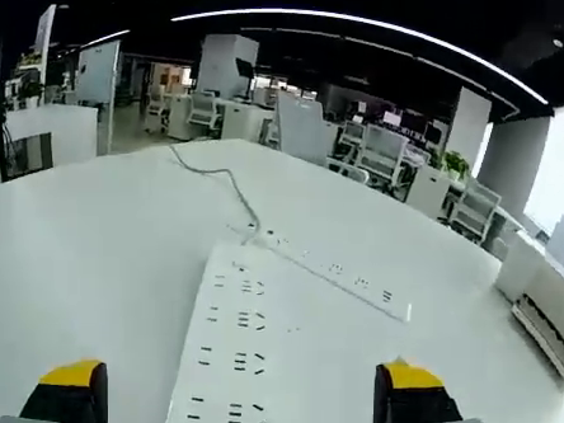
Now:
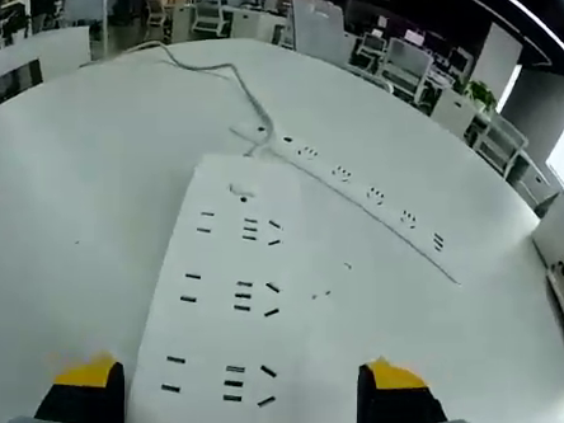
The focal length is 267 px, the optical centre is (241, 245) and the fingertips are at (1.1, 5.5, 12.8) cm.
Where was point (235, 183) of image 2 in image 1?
[236, 259]
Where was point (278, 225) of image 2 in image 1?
[263, 284]
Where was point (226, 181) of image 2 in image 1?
[230, 259]
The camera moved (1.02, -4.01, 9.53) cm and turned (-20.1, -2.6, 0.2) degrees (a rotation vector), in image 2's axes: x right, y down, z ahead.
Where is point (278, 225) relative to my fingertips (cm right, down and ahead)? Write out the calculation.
In image 1: (263, 284)
Lens distortion: small
Without the rotation = (263, 284) rotated by (20.1, 2.6, -0.2) degrees = (276, 189)
Disparity in y = 189 - 225 = -36 px
Pixels from centre = 189 - 245 = -56 px
Depth = (focal length * move down - pixels from centre * move ahead) / disparity = (267 * (-4.01) - (-56) * 9.53) / (-36) = (-1070.67 - (-533.68)) / (-36) = -536.99 / (-36) = 14.9 cm
Right of the camera = (x - centre x) * depth / focal length = (278 - 241) * 14.9 / 267 = 2.1 cm
Down from the camera = (y - centre y) * depth / focal length = (225 - 245) * 14.9 / 267 = -1.1 cm
Offset = (right, down, depth) - fingertips = (2.1, -1.1, 14.9) - (1.1, 5.5, 12.8) = (1.0, -6.6, 2.1) cm
Would closing now pinch that exact spot? no
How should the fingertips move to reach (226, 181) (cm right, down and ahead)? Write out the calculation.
In image 1: (230, 259)
Lens distortion: too large to triangulate
Estimated depth ≈ 16.4 cm
Right of the camera ≈ -0.9 cm
Down from the camera ≈ -4.1 cm
Offset = (right, down, depth) - fingertips = (-0.9, -4.1, 16.4) - (1.1, 5.5, 12.8) = (-2.0, -9.6, 3.6) cm
Would closing now pinch that exact spot? no
